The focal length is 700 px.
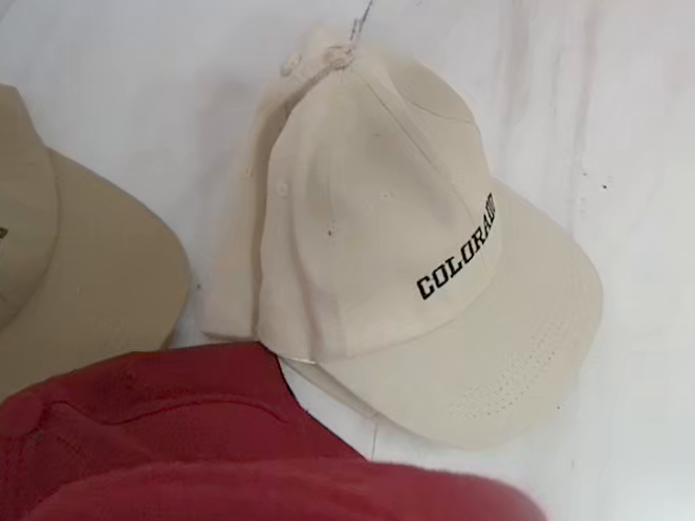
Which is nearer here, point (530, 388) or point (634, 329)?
point (530, 388)

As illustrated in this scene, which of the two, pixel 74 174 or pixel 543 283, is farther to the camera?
pixel 74 174

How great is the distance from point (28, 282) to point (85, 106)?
0.129 metres

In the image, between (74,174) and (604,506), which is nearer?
(604,506)

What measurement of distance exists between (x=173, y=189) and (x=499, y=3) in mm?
298

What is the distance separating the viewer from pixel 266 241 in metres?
0.416

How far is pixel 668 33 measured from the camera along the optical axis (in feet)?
1.923

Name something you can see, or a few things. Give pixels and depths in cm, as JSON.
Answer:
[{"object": "cream cap", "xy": [396, 267], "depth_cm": 39.5}]

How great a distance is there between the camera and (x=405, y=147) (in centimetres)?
39.1

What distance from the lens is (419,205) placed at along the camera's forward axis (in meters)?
0.392

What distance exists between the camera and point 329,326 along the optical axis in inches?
16.16

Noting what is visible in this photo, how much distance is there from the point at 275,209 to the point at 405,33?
0.746ft

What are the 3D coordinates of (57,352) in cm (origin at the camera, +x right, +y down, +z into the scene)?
(-14.8, 4.5, 43.6)

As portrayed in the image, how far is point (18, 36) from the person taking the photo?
53.1 centimetres

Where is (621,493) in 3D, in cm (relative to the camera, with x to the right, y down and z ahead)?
(17.8, 14.1, 43.4)

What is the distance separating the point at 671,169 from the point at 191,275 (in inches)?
14.39

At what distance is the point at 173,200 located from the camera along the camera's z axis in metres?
0.492

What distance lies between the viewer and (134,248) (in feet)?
1.537
